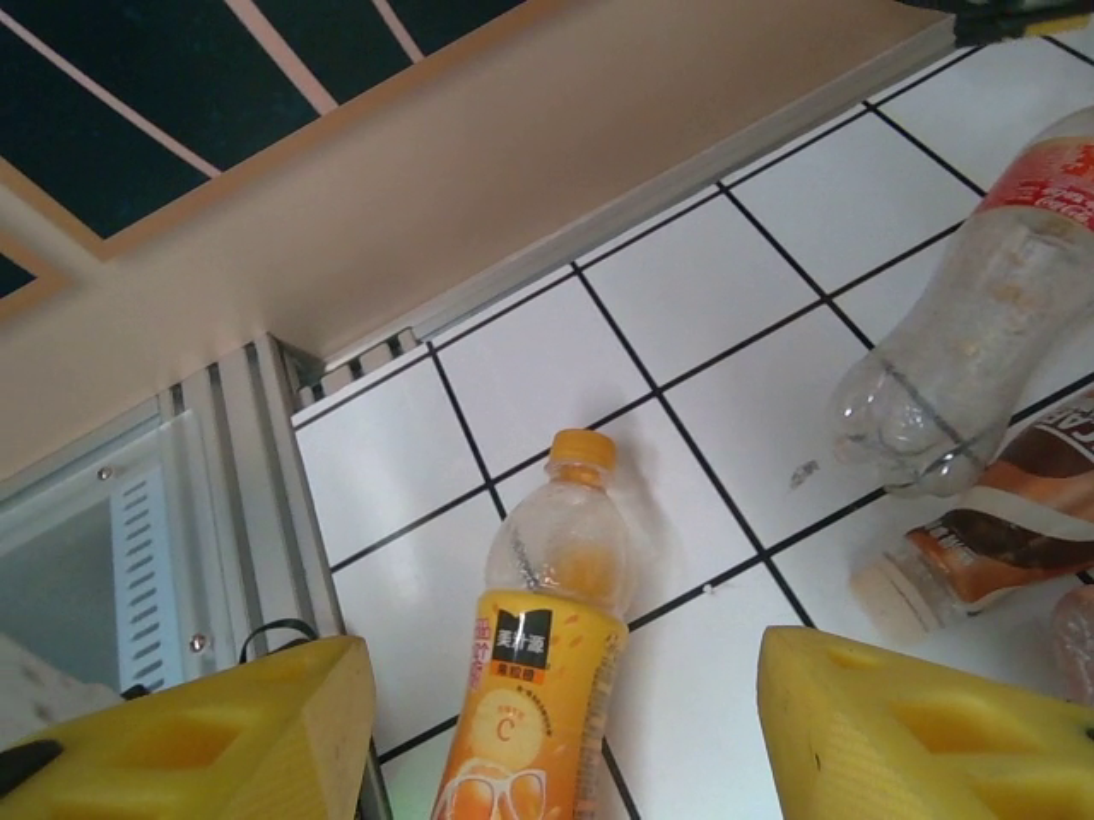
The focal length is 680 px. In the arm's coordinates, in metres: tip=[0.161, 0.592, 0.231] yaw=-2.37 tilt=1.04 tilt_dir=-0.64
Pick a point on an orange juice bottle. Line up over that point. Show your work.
Orange juice bottle: at (532, 685)
Going straight down, the gripper lands at: (702, 773)
Gap right in the picture ≈ -0.051 m
Gap up in the picture ≈ 0.026 m
Picture right, in the arm's axes = (cos(yaw), sin(yaw)) = (cos(-2.37), sin(-2.37)) = (-0.717, -0.697)
Picture up, in the arm's axes = (-sin(yaw), cos(yaw)) = (0.697, -0.717)
Move = gap right × picture right + gap up × picture up = -0.051 × (-0.717, -0.697) + 0.026 × (0.697, -0.717) = (0.055, 0.017) m
New position = tip + move = (0.161, 0.592) + (0.055, 0.017) = (0.216, 0.609) m
Length of the move = √(0.055² + 0.017²) = 0.058 m
Lined up to begin with (within 0.02 m)? 0.058 ≥ 0.02, so no
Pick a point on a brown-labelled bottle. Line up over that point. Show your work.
Brown-labelled bottle: at (1000, 547)
Going straight down, the gripper lands at: (702, 773)
Gap right in the picture ≈ 0.119 m
Gap up in the picture ≈ 0.066 m
Picture right, in the arm's axes = (cos(yaw), sin(yaw)) = (cos(-2.37), sin(-2.37)) = (-0.717, -0.697)
Picture up, in the arm's axes = (-sin(yaw), cos(yaw)) = (0.697, -0.717)
Move = gap right × picture right + gap up × picture up = 0.119 × (-0.717, -0.697) + 0.066 × (0.697, -0.717) = (-0.039, -0.130) m
New position = tip + move = (0.161, 0.592) + (-0.039, -0.130) = (0.122, 0.462) m
Length of the move = √((-0.039)² + (-0.130)²) = 0.136 m
Lined up to begin with (within 0.02 m)? 0.136 ≥ 0.02, so no
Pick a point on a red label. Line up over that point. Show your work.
Red label: at (1046, 181)
Going straight down, the gripper lands at: (702, 773)
Gap right in the picture ≈ 0.174 m
Gap up in the picture ≈ 0.207 m
Picture right, in the arm's axes = (cos(yaw), sin(yaw)) = (cos(-2.37), sin(-2.37)) = (-0.717, -0.697)
Picture up, in the arm's axes = (-sin(yaw), cos(yaw)) = (0.697, -0.717)
Move = gap right × picture right + gap up × picture up = 0.174 × (-0.717, -0.697) + 0.207 × (0.697, -0.717) = (0.020, -0.270) m
New position = tip + move = (0.161, 0.592) + (0.020, -0.270) = (0.181, 0.322) m
Length of the move = √(0.020² + (-0.270)²) = 0.271 m
Lined up to begin with (within 0.02 m)? 0.271 ≥ 0.02, so no
